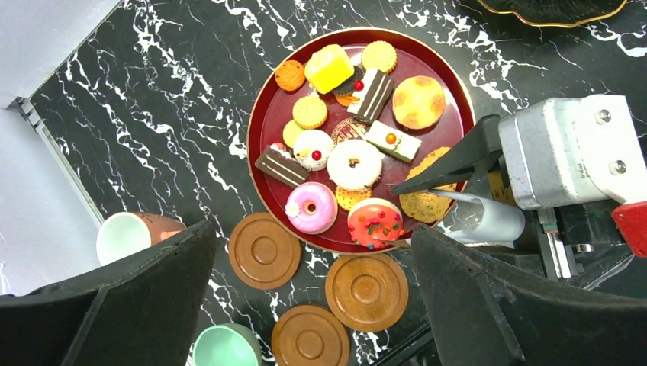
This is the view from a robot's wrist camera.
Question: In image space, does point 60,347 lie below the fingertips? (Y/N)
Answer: Y

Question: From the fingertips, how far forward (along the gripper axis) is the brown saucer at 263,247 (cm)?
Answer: ~15.3 centimeters

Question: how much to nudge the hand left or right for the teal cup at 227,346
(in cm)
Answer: left by 12.3 centimeters

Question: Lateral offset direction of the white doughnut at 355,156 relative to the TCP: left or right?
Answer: right

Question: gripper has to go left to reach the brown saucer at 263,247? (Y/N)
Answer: Y

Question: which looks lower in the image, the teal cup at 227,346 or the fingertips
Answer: the teal cup at 227,346

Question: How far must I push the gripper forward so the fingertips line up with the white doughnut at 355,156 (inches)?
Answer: ~8.6 inches

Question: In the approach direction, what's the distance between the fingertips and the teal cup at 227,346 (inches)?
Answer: ~1.5 inches

